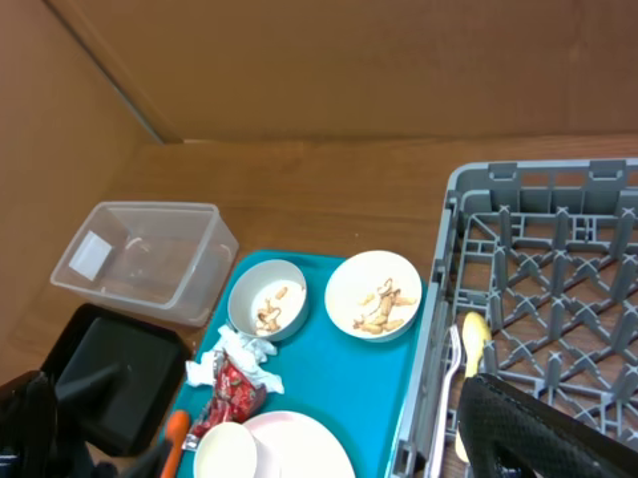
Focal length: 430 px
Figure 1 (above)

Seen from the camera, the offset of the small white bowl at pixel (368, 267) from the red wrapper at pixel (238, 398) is 172 millimetres to the right, 159 millimetres up and 47 millimetres forward.
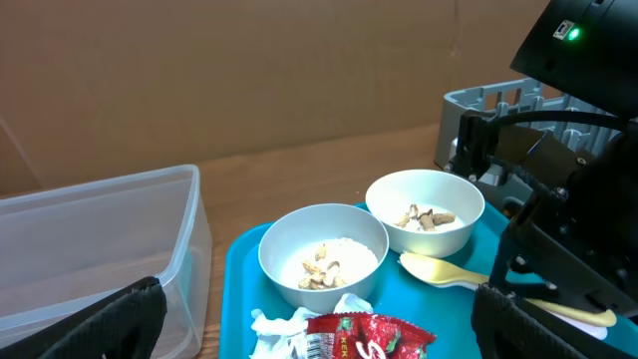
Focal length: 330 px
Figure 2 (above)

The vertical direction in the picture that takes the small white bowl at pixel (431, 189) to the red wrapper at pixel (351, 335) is down.
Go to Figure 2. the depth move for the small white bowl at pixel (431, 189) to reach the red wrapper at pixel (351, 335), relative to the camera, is closer
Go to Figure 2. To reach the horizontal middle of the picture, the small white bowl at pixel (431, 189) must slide left.
